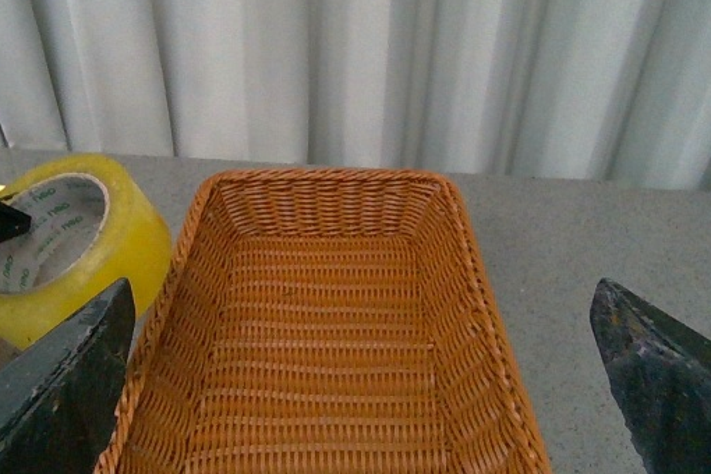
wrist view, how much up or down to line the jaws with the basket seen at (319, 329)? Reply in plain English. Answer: Looking through the wrist camera, the vertical separation between the gripper's forward line and the basket seen at (319, 329) is 10.5 inches down.
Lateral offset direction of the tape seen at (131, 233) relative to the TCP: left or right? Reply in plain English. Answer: The tape seen at (131, 233) lies to the gripper's left.
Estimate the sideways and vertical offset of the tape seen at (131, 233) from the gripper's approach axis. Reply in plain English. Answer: To line the gripper up with the tape seen at (131, 233) in its own frame, it should move 4.1 inches left and 4.5 inches down.
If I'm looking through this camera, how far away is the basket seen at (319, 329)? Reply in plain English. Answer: The basket seen at (319, 329) lies at roughly 17.7 inches from the camera.
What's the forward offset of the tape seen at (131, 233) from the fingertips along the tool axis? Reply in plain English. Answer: The tape seen at (131, 233) lies ahead of the gripper tips, along the gripper axis, by 6.7 inches.
